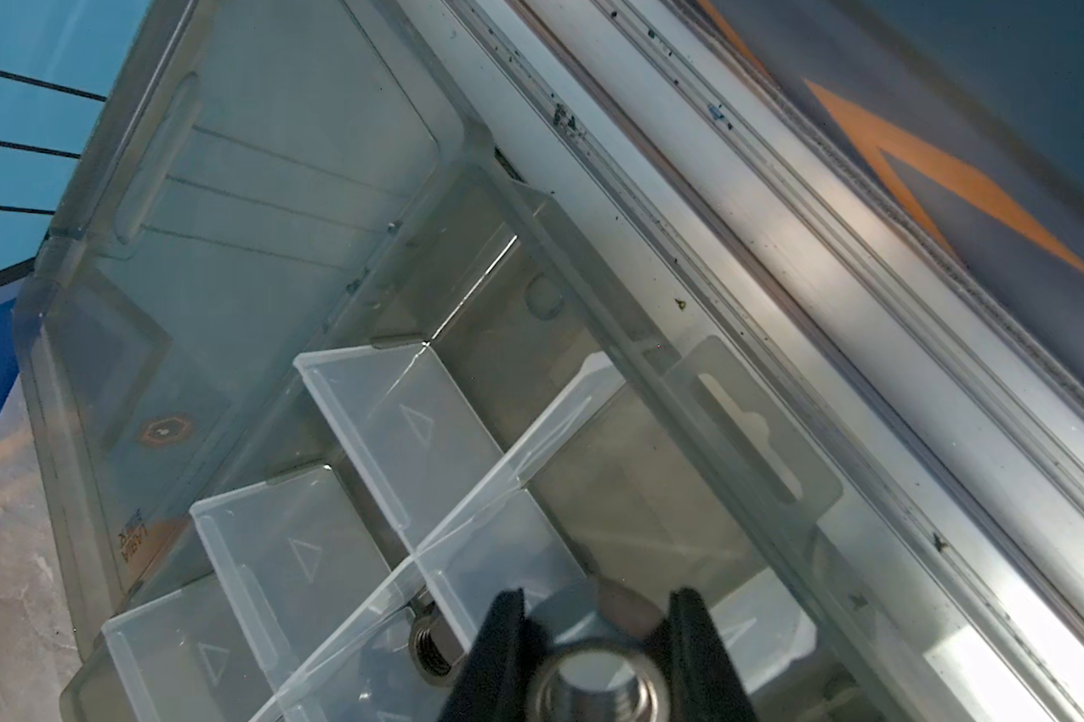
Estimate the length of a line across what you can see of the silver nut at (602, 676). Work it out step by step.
True span: about 1.6 cm
Opposite edges: (533, 676), (662, 676)
Span in the image = 662 - 533 = 129 px
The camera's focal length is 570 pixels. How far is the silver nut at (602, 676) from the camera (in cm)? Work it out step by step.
Depth = focal length * true span / span in the image = 570 * 1.6 / 129 = 7.1 cm
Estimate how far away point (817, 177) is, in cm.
20.6
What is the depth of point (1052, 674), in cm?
16.1
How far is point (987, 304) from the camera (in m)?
0.19
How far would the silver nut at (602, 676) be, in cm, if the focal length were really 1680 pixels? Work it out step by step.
Depth = focal length * true span / span in the image = 1680 * 1.6 / 129 = 20.8 cm
